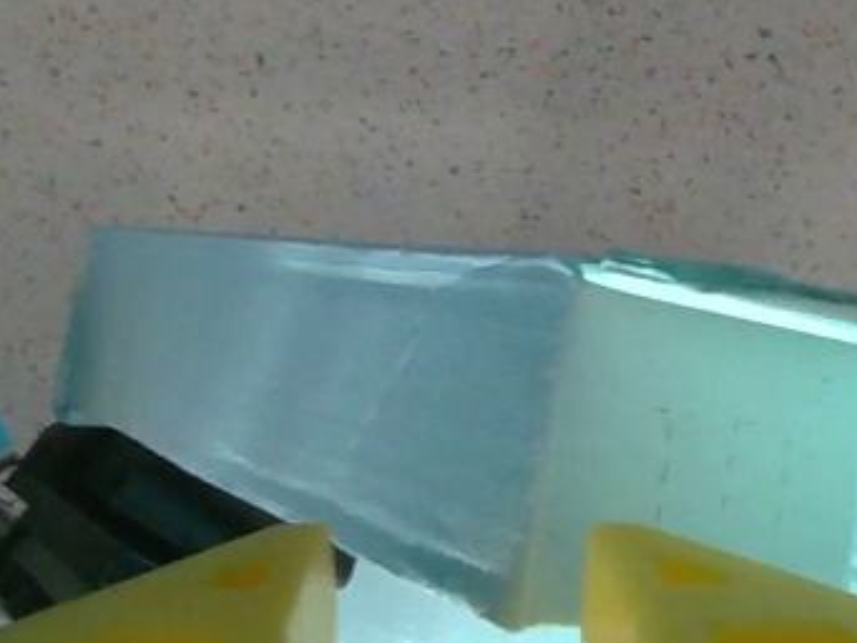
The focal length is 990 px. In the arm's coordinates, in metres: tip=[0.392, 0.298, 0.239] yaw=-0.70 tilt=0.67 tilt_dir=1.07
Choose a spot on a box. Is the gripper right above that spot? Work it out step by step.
Box: at (503, 563)
Where the gripper would land: (471, 558)
Gap right in the image ≈ 0.003 m
Gap up in the image ≈ -0.001 m
Image right, in the arm's axes = (cos(yaw), sin(yaw)) = (cos(-0.70), sin(-0.70)) = (0.765, -0.644)
Image up, in the arm's axes = (-sin(yaw), cos(yaw)) = (0.644, 0.765)
Move = gap right × image right + gap up × image up = 0.003 × (0.765, -0.644) + (-0.001) × (0.644, 0.765) = (0.002, -0.003) m
New position = tip + move = (0.392, 0.298) + (0.002, -0.003) = (0.394, 0.295) m
Distance to move = √(0.002² + (-0.003)²) = 0.004 m
Lined up (within 0.02 m)? 0.004 < 0.02, so yes
